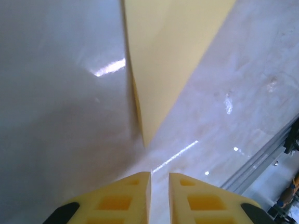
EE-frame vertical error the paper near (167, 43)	Up 6.0 centimetres
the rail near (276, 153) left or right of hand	Right
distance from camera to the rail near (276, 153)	31.8 centimetres
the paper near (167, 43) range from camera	7.8 centimetres
